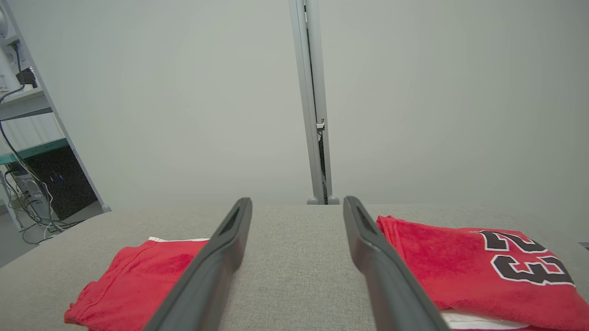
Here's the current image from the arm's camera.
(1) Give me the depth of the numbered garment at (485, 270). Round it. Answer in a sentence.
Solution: The image puts the numbered garment at (485, 270) at a depth of 24cm.
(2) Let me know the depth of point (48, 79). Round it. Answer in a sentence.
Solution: Judging by eye, point (48, 79) is 81cm from the camera.
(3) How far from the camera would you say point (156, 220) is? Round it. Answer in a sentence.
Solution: Point (156, 220) sits 52cm from the camera.
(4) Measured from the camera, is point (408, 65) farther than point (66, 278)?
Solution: Yes
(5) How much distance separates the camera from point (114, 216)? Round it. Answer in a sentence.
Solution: The estimated depth of point (114, 216) from the camera is 60cm.
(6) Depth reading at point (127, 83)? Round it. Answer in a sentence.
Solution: The camera is separated from point (127, 83) by 76cm.
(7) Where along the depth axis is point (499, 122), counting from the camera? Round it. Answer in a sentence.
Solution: The z-distance from the camera to point (499, 122) is 59cm.
